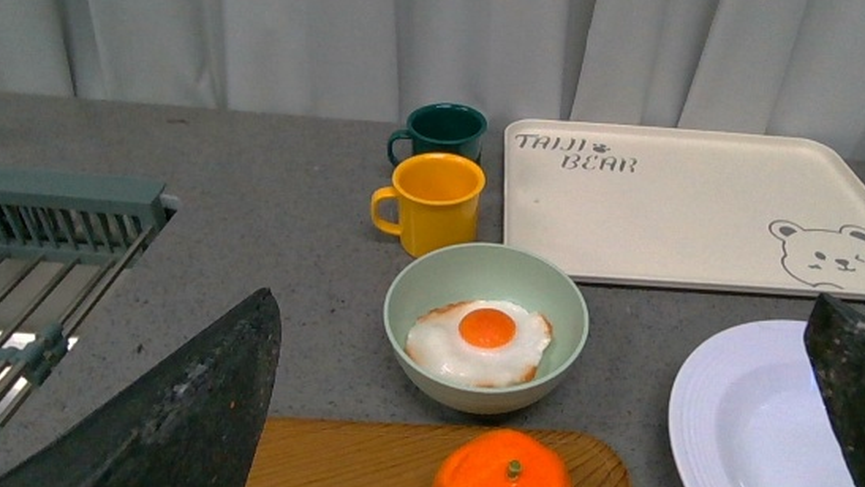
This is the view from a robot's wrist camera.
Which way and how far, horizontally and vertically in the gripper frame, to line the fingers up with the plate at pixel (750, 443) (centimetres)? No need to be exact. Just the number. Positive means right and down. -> 16, 27
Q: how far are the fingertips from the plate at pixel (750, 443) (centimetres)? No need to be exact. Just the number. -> 36
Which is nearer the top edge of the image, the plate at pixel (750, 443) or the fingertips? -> the fingertips
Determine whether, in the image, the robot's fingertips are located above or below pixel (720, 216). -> below
